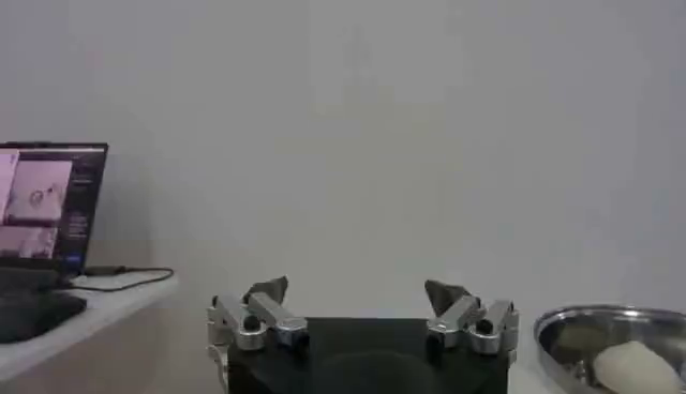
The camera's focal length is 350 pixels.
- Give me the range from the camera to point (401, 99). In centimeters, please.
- approximately 67.0 cm
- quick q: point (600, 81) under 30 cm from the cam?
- no
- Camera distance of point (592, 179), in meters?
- approximately 0.620 m
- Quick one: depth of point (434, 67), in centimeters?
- approximately 65.3 cm
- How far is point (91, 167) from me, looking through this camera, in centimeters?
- approximately 68.5 cm
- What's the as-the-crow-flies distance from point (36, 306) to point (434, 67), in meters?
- approximately 0.699 m
